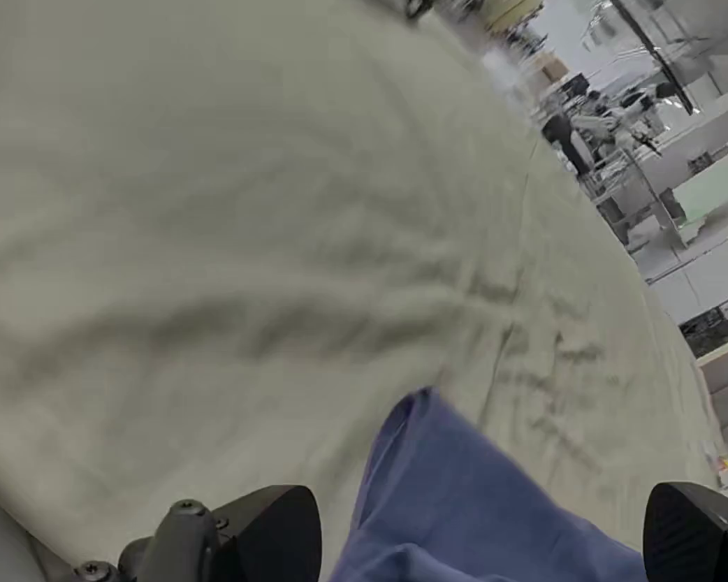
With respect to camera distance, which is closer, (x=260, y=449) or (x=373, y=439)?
(x=260, y=449)

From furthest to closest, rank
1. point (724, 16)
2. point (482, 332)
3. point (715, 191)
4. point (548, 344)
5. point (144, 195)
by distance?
point (724, 16)
point (715, 191)
point (548, 344)
point (482, 332)
point (144, 195)

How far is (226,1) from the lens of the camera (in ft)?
0.893

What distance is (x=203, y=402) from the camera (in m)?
0.130

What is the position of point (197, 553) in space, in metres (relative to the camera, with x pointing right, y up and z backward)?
(-0.037, -0.050, -0.066)

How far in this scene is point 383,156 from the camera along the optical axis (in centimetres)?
29.8

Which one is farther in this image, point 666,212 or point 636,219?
point 636,219

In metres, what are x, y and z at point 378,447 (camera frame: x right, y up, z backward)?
(0.004, -0.067, -0.163)

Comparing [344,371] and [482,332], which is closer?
[344,371]

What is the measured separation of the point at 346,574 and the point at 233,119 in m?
0.226

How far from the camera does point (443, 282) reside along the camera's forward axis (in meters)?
0.260

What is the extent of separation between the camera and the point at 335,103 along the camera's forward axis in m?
0.295

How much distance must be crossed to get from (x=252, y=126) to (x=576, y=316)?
1.235 feet

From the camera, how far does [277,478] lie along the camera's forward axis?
13.0cm

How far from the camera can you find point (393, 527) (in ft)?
0.477

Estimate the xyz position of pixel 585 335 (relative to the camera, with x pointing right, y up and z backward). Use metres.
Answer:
(0.246, -0.051, -0.393)

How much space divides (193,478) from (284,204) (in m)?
0.137

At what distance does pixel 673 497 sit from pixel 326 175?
0.233 m

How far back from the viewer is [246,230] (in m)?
0.180

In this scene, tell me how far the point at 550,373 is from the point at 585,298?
0.721 feet

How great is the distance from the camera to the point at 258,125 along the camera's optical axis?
222mm

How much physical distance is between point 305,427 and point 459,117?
466 mm

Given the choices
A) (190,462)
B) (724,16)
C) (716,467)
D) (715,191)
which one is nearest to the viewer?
(190,462)
